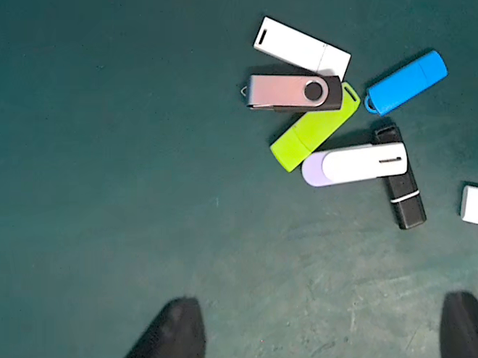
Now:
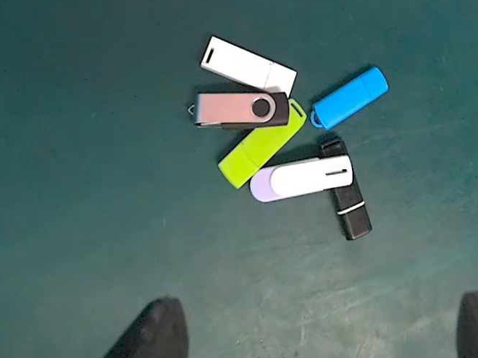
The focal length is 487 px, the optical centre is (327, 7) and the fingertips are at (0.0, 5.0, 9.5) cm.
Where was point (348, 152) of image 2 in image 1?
[403, 139]
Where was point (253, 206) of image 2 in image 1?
[305, 190]
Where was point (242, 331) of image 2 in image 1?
[292, 313]
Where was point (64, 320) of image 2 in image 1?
[121, 290]
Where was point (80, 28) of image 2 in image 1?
[136, 8]
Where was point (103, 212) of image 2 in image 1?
[159, 188]
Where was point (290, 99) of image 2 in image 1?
[343, 83]
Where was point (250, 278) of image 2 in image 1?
[301, 260]
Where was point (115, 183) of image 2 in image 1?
[170, 161]
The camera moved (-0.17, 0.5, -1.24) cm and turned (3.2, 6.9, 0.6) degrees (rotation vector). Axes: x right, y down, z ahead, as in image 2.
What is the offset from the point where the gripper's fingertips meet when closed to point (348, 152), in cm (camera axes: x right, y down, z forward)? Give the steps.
Same point in image 1: (403, 139)
Lens distortion: small, but non-square pixels can throw off triangulation
Depth by eye ≈ 30.3 cm
Right of the camera ≈ 1.3 cm
Down from the camera ≈ 8.4 cm
Offset = (right, down, depth) − fingertips = (1.3, 8.4, 30.3) − (0.0, 5.0, 9.5) = (1.3, 3.4, 20.8) cm
Between the fingers? no
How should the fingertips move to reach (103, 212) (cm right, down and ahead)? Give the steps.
Same point in image 1: (159, 188)
Lens distortion: small
With the camera's turn undone = (159, 188) rotated by (-3.2, -6.9, -0.6) degrees = (87, 232)
Parallax in y = 232 − 212 = 20 px
Pixels from centre = 232 − 7 = 225 px
Depth = (focal length × move down − pixels from centre × move ahead) / parallax = (487 × 0.5 − 225 × (-1.24)) / 20 = (243.5 − (-279)) / 20 = 522.5 / 20 = 26.1 cm
Right of the camera ≈ -12.0 cm
Down from the camera ≈ 10.2 cm
Offset = (right, down, depth) − fingertips = (-12.0, 10.2, 26.1) − (0.0, 5.0, 9.5) = (-12.0, 5.2, 16.6) cm
Between the fingers? no
